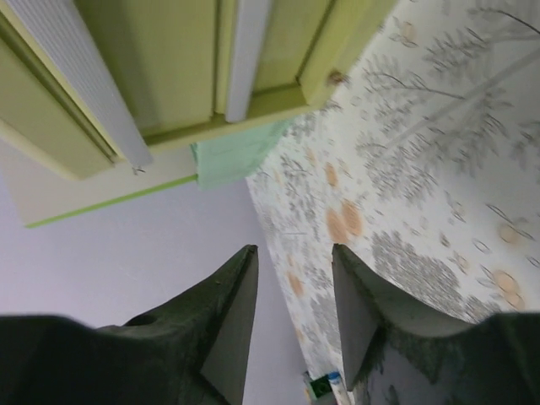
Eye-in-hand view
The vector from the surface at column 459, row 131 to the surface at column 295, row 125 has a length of 20.2 centimeters.
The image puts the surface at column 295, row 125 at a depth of 33.7 centimeters.
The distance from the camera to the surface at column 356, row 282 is 9.8 centimeters.
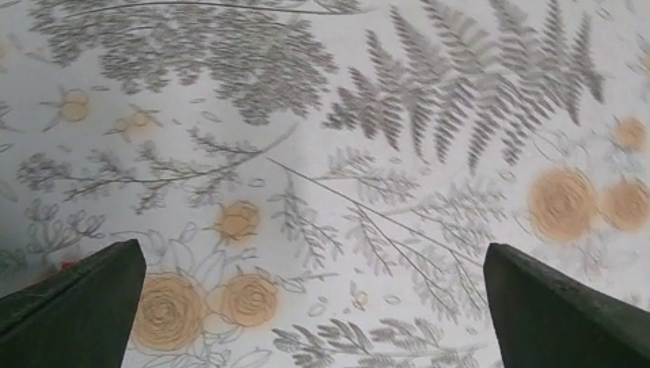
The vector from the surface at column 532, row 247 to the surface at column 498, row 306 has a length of 19.0 centimeters.
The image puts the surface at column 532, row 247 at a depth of 31.6 centimeters.
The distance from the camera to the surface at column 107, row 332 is 12.4 centimeters.
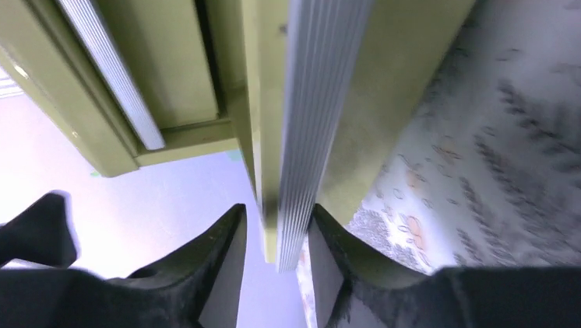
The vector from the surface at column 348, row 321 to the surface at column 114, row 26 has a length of 17.2 centimeters.
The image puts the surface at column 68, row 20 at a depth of 15.2 centimeters.
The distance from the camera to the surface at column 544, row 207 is 9.0 centimeters.
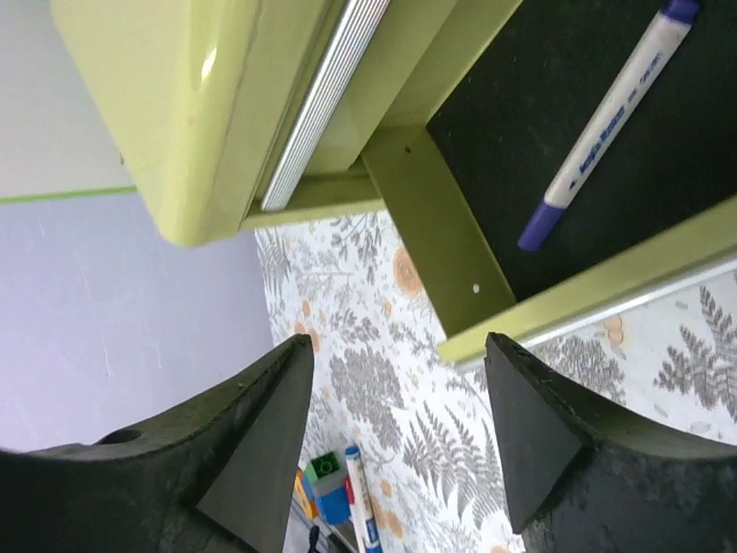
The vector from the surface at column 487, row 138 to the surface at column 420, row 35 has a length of 8.6 centimeters.
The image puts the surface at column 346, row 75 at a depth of 17.1 centimeters.
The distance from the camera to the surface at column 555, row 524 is 8.1 centimeters.
